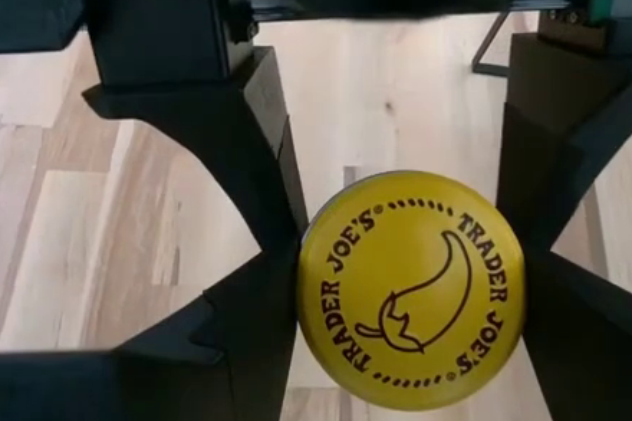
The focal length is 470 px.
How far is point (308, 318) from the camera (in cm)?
9.2
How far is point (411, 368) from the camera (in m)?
0.092
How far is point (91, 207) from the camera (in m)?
0.340
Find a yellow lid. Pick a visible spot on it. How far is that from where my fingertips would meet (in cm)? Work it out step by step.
Where the fingertips would meet: at (410, 259), depth ≈ 10.9 cm
Yellow lid: at (410, 290), depth ≈ 9.2 cm
Forward = object depth - fingertip depth = 9.2 - 10.9 = -1.7 cm
Right of the fingertips ≈ -0.2 cm
Down from the fingertips ≈ 0.3 cm
Straight-line distance = √(forward² + right² + down²) = √((-1.7)² + (-0.2)² + 0.3²) = 1.7 cm
